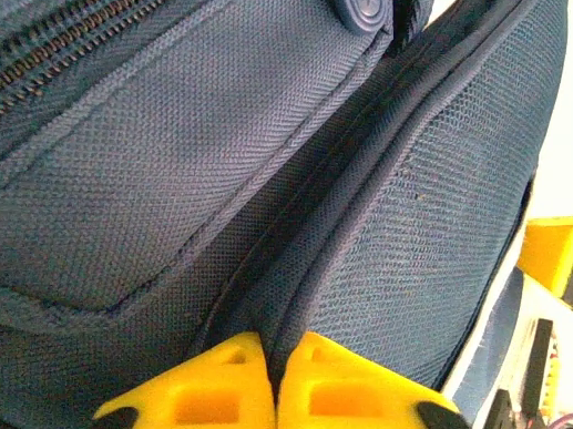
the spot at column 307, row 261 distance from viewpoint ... 3.6 inches.
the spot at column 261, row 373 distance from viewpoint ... 2.9 inches.
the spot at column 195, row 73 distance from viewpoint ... 3.2 inches.
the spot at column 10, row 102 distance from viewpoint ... 2.5 inches.
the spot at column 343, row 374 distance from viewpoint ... 2.9 inches.
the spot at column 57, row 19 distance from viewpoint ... 2.6 inches.
